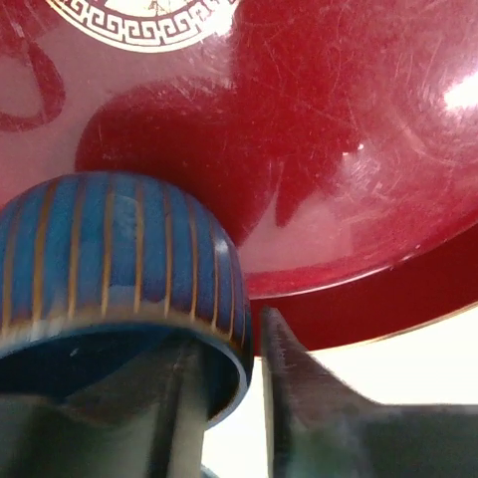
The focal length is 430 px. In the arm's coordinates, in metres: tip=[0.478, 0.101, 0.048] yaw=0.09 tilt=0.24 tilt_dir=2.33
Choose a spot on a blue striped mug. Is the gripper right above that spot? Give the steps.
Blue striped mug: pixel (101, 249)
Spot straight below the gripper: (236, 312)
Error right in the image ≈ -0.028 m
Error up in the image ≈ 0.045 m
Image right, in the arm's axes = (cos(yaw), sin(yaw)) = (cos(0.09), sin(0.09)) = (0.996, 0.090)
Image up, in the arm's axes = (-sin(yaw), cos(yaw)) = (-0.090, 0.996)
Move = error right × image right + error up × image up = -0.028 × (0.996, 0.090) + 0.045 × (-0.090, 0.996) = (-0.032, 0.042) m
Goal = tip + move = (0.478, 0.101) + (-0.032, 0.042) = (0.446, 0.143) m
Length of the move = √((-0.032)² + 0.042²) = 0.053 m
Lined up (within 0.02 m)? 0.053 ≥ 0.02, so no
